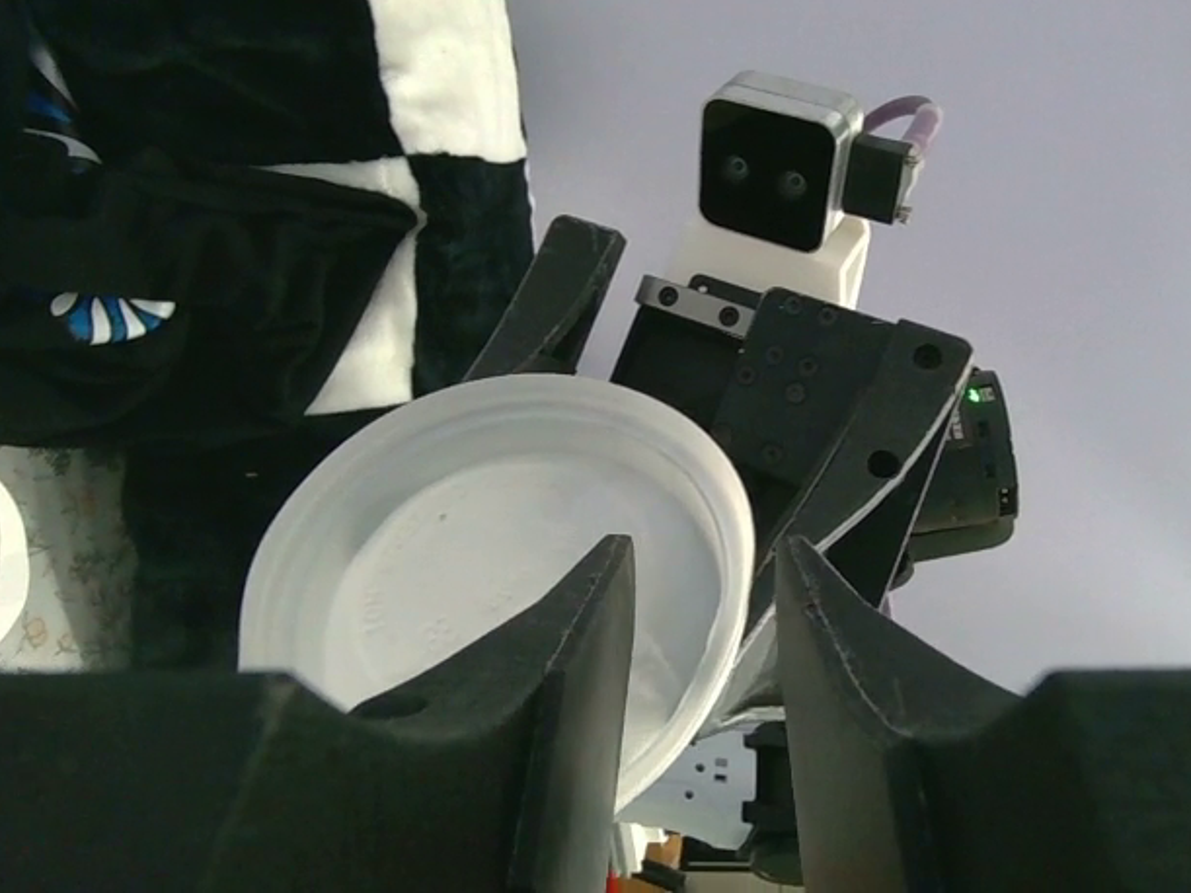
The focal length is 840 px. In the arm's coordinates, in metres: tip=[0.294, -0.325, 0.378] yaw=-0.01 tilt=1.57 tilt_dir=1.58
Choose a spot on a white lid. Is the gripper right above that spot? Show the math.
White lid: pixel (464, 498)
Going straight down, the gripper lands at: (284, 567)
Error right in the picture ≈ 0.006 m
Error up in the picture ≈ 0.018 m
Picture right, in the arm's axes = (cos(yaw), sin(yaw)) = (cos(-0.01), sin(-0.01)) = (1.000, -0.010)
Picture up, in the arm's axes = (-sin(yaw), cos(yaw)) = (0.010, 1.000)
Move = error right × picture right + error up × picture up = 0.006 × (1.000, -0.010) + 0.018 × (0.010, 1.000) = (0.006, 0.018) m
New position = tip + move = (0.294, -0.325) + (0.006, 0.018) = (0.300, -0.307) m
Length of the move = √(0.006² + 0.018²) = 0.019 m
Lined up (within 0.02 m)? 0.019 < 0.02, so yes
